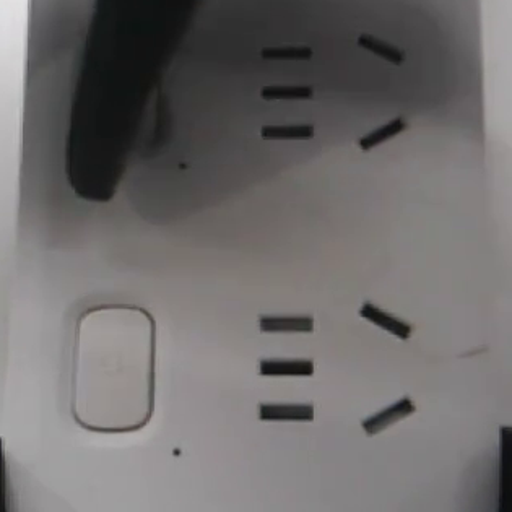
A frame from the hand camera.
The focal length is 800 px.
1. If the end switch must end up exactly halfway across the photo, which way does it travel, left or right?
Right
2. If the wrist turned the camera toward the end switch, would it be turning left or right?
Left
